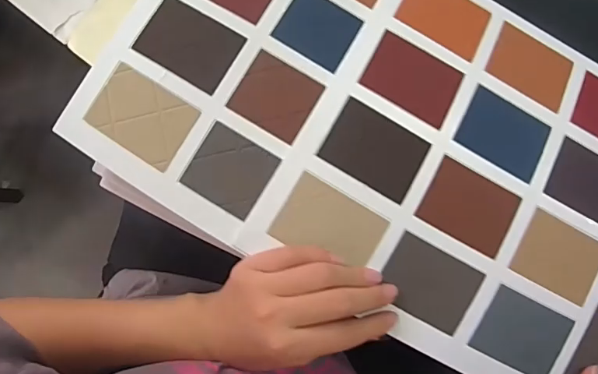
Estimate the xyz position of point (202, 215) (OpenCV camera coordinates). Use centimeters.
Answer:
(-6.4, 1.9, 31.3)

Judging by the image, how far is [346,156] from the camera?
324 mm

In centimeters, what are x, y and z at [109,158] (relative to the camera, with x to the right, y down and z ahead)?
(-12.9, -1.7, 30.7)

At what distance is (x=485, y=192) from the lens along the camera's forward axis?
1.062 feet

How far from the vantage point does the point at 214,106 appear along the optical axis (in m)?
0.315

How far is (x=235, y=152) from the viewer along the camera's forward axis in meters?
0.316

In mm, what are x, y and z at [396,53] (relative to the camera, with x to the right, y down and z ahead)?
(72, -95, 333)

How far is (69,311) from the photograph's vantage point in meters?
0.338

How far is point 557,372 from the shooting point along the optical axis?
289 mm

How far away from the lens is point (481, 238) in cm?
31.9

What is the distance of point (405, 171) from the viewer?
32.5 centimetres

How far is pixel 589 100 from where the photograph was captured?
32.7cm
